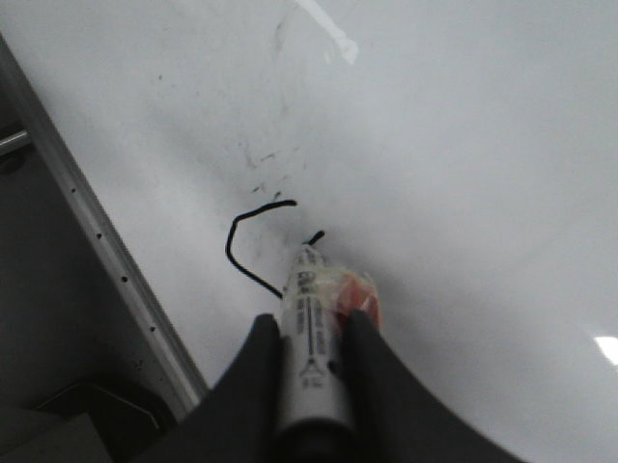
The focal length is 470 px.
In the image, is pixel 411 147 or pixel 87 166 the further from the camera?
pixel 87 166

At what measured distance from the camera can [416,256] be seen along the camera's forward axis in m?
0.18

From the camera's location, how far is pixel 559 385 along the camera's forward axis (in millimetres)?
158

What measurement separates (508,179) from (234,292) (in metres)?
0.13

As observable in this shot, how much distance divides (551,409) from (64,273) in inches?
45.74

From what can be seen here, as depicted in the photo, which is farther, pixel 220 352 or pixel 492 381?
pixel 220 352

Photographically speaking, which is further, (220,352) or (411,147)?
(220,352)

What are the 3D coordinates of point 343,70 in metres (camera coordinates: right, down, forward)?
(0.012, -0.059, 0.186)

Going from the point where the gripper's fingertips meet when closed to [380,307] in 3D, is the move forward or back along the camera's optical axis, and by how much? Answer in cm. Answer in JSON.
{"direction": "forward", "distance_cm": 7.0}

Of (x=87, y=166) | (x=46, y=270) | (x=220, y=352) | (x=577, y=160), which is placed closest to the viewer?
(x=577, y=160)

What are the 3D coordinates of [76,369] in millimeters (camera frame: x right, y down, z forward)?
(-513, 323, 1038)

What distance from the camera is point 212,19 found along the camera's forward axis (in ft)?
0.71

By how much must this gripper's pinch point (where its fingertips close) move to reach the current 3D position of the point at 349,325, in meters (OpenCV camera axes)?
(0.007, -0.009, -0.012)

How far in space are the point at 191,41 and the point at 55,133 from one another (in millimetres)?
118

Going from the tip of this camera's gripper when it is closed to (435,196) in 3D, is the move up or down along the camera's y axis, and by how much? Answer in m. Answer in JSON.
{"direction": "up", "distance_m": 0.041}

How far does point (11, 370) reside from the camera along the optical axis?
1021mm

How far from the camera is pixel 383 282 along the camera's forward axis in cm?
18.6

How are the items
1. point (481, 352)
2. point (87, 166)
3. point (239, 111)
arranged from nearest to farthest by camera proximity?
1. point (481, 352)
2. point (239, 111)
3. point (87, 166)

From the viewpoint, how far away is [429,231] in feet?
0.57

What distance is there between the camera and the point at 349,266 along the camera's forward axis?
7.61 inches

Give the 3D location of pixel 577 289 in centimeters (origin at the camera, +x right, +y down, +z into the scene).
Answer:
(8.5, 2.2, 15.3)

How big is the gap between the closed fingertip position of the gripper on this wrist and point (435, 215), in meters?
0.08

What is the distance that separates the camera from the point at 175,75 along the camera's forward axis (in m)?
0.23

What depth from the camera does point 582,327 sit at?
0.15 meters

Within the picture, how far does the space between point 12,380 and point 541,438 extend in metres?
1.14

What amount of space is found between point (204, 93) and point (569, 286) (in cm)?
17.0

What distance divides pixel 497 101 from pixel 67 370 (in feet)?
3.67
